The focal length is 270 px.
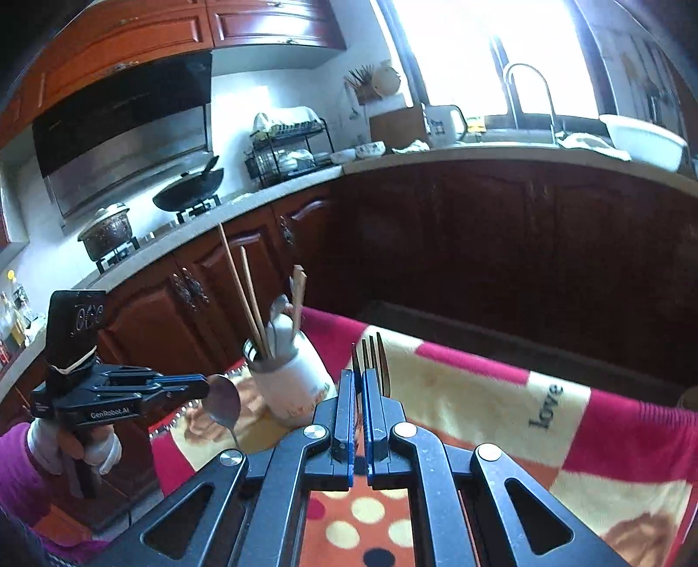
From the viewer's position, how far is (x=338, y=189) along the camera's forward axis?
1.12 meters

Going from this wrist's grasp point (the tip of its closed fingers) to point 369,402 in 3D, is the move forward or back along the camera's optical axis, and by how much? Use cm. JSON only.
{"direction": "back", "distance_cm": 3.0}

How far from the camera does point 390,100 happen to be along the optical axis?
1.24m

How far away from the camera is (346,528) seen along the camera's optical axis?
224 mm

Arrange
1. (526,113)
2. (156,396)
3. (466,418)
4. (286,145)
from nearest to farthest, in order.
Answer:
(156,396)
(466,418)
(526,113)
(286,145)

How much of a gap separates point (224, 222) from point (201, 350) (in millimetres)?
449

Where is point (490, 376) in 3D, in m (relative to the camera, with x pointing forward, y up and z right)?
(0.291, -0.082, 0.170)

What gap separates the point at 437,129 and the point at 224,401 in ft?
4.46

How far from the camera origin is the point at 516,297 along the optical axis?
0.87 metres

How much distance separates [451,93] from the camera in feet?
3.50

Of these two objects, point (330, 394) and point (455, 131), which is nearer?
point (330, 394)

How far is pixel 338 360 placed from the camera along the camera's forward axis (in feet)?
1.43

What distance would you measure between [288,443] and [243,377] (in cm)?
48.1

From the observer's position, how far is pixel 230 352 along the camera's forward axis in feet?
3.03

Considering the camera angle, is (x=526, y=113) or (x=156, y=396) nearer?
(x=156, y=396)

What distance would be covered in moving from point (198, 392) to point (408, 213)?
994 mm

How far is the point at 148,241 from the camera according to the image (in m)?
0.72

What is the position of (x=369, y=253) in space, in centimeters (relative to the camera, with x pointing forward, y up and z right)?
(127.7, 27.3, 8.9)

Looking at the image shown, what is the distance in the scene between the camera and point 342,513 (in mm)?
242

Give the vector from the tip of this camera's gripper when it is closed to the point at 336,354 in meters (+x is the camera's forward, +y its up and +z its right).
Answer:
(0.313, -0.037, -0.025)

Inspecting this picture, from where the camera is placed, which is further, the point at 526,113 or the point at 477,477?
the point at 526,113

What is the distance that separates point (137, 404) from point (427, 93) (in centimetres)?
178.4

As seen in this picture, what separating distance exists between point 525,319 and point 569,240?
371mm

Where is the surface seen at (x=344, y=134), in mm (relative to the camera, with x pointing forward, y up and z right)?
(1560, 1194, -47)

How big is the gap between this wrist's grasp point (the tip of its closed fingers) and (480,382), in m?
0.23

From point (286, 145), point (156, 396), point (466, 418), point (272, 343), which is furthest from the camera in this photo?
point (286, 145)

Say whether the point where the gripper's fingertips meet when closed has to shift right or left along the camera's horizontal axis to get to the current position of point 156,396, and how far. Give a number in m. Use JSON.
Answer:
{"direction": "left", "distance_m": 0.158}
